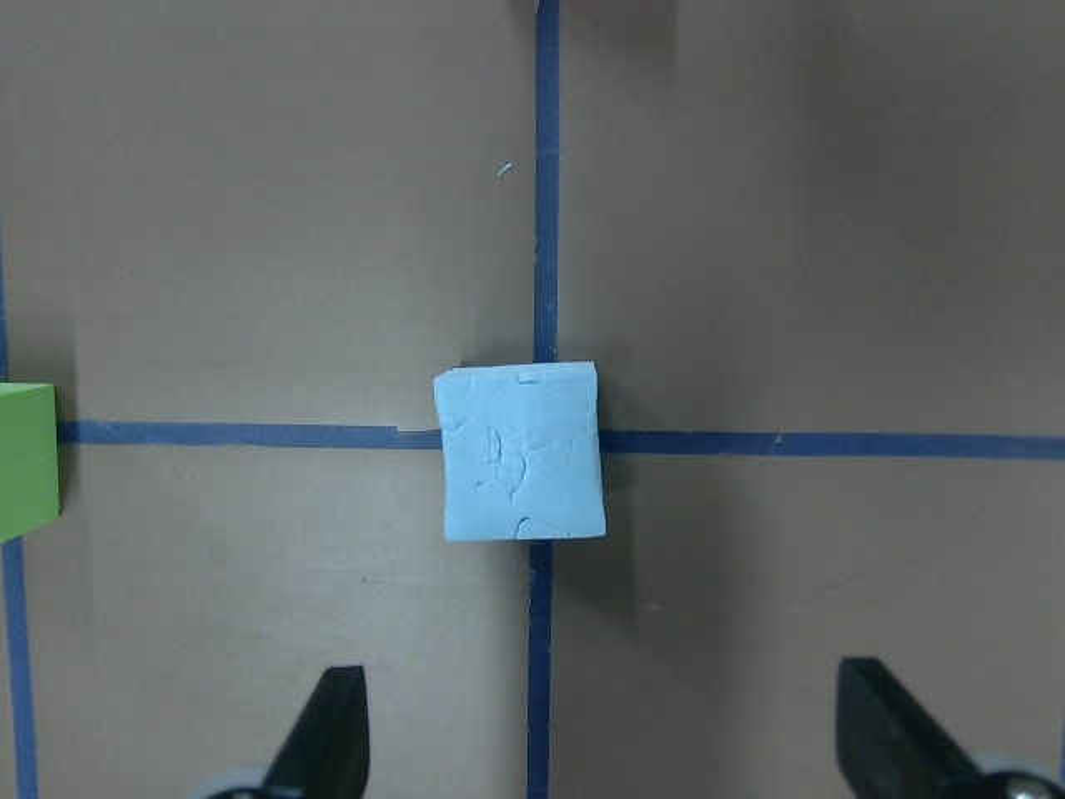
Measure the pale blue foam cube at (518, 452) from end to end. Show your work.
Actual span ~ 6.2 cm
Edge pixels: (514, 367), (524, 538)
Span in pixels = sqrt((524 - 514)**2 + (538 - 367)**2) = 171 px
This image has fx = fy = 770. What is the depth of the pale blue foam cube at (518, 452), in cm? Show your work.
Depth = focal length * actual span / span in pixels = 770 * 6.2 / 171 = 27.9 cm
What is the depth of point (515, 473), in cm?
27.5
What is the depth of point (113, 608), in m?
0.35
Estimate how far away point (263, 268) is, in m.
0.33
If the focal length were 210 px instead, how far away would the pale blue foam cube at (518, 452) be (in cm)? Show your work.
Depth = focal length * actual span / span in pixels = 210 * 6.2 / 171 = 7.6 cm
